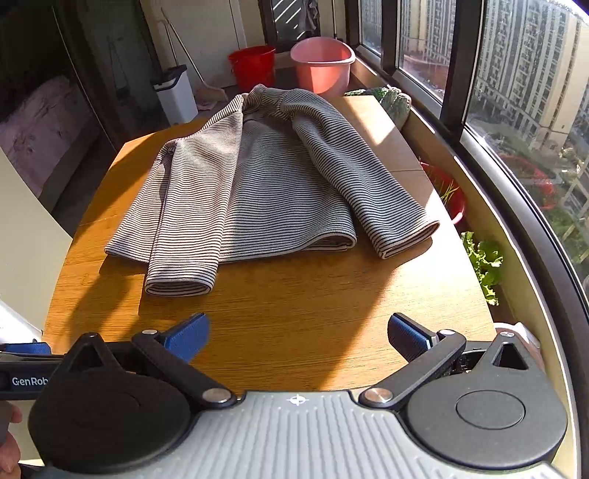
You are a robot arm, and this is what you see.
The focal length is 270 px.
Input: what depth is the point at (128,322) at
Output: approx. 27.5 centimetres
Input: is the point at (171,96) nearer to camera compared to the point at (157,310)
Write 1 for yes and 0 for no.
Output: 0
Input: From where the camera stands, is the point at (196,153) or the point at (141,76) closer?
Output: the point at (196,153)
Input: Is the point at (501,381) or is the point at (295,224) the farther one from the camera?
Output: the point at (295,224)
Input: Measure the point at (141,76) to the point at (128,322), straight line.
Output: approx. 214.9 centimetres
